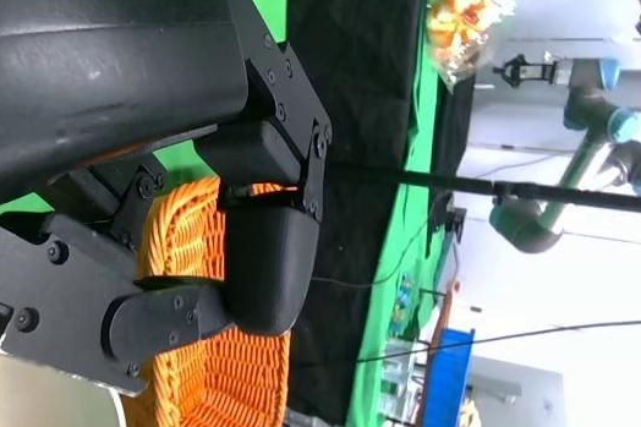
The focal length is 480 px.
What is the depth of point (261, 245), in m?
0.12
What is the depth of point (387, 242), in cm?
91.0
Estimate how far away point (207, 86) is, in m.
0.08
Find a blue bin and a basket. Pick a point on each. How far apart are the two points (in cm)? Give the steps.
Blue bin: pixel (450, 361), depth ≈ 106.5 cm
Basket: pixel (211, 408), depth ≈ 50.2 cm
Difference in the image plane ≈ 48.6 cm
Depth difference = 106.5 - 50.2 = 56.3 cm
Straight-line distance = √(difference in the image plane² + depth difference²) = √(48.6² + 56.3²) = 74.4 cm
